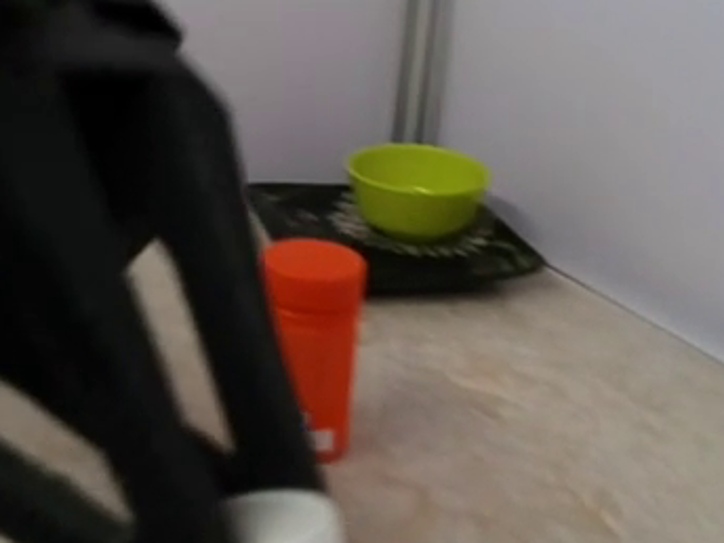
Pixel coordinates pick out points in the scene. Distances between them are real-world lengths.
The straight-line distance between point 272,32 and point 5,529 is 31.5 in.
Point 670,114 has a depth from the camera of 30.7 in.
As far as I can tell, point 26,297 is 5.2 in from the camera.
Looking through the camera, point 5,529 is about 5.7 in away.
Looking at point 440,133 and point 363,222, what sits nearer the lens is point 363,222.
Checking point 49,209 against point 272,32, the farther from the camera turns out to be point 272,32.
